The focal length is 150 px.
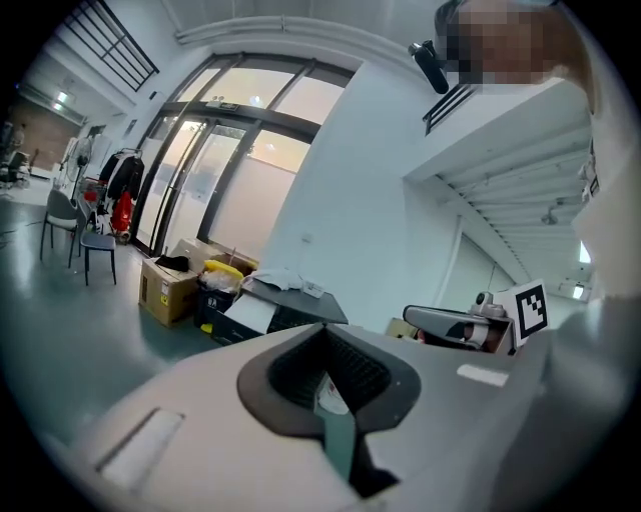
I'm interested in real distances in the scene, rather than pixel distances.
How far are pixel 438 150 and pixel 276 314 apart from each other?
1.82 m

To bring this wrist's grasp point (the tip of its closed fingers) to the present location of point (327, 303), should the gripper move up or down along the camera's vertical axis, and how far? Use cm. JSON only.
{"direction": "down", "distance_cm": 27.0}

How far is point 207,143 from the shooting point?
161.4cm

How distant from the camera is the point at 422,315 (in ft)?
0.55

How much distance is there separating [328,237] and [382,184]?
2.946 ft

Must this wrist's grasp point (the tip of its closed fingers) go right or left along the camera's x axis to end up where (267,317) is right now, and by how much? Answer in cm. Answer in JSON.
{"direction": "left", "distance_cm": 24.3}

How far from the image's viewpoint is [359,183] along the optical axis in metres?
1.57

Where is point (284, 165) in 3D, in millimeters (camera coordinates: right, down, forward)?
(-484, -1171, 1793)

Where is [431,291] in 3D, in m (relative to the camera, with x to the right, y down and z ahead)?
(1.506, 0.513, 1.795)

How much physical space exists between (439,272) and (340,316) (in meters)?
1.81

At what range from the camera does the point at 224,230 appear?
1.77m

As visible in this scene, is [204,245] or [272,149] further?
[272,149]

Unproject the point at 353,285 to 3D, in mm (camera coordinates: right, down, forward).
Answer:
(346, 346, 1641)

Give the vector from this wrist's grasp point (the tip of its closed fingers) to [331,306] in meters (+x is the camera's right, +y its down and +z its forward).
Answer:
(0.050, 0.281, 0.827)

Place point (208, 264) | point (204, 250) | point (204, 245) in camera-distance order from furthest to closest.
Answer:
1. point (204, 245)
2. point (204, 250)
3. point (208, 264)

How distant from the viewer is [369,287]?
65.56 inches

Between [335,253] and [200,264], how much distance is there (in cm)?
138.9

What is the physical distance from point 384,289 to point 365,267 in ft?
1.23

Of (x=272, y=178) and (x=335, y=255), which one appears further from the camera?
(x=272, y=178)

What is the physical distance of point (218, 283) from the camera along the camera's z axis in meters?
1.14

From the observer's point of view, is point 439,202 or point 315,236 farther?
point 439,202

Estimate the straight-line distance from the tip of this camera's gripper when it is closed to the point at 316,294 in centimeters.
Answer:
90.0

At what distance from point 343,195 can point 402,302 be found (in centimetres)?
148.5

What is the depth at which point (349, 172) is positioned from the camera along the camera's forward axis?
5.097 feet

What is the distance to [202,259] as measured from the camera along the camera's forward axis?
129.6cm

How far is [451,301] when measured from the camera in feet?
6.22

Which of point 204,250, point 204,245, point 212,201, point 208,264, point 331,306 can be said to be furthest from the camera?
point 212,201
